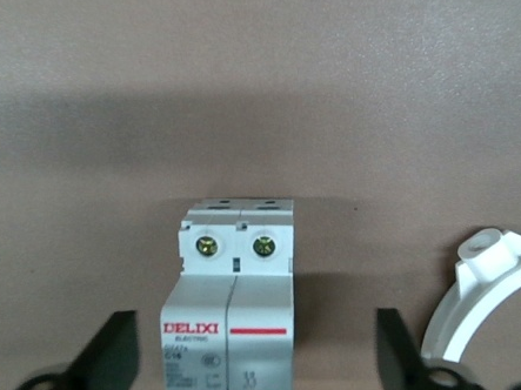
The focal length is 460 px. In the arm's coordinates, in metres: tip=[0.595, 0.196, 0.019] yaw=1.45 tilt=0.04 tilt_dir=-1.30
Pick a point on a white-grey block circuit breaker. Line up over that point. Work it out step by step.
White-grey block circuit breaker: pixel (231, 344)
Going straight down, the gripper lands at: (256, 322)
Gap right in the picture ≈ -0.002 m
Gap up in the picture ≈ 0.016 m (measured parallel to the ground, though from here the point appears below the landing spot)
Picture right, in the arm's axes = (cos(yaw), sin(yaw)) = (cos(1.45), sin(1.45)) = (0.121, 0.993)
Picture up, in the arm's axes = (-sin(yaw), cos(yaw)) = (-0.993, 0.121)
Move = gap right × picture right + gap up × picture up = -0.002 × (0.121, 0.993) + 0.016 × (-0.993, 0.121) = (-0.016, 0.000) m
Target = tip + move = (0.595, 0.196) + (-0.016, 0.000) = (0.579, 0.196) m
Distance to move = √((-0.016)² + 0.000²) = 0.016 m
Lined up already (within 0.02 m)? 0.016 < 0.02, so yes
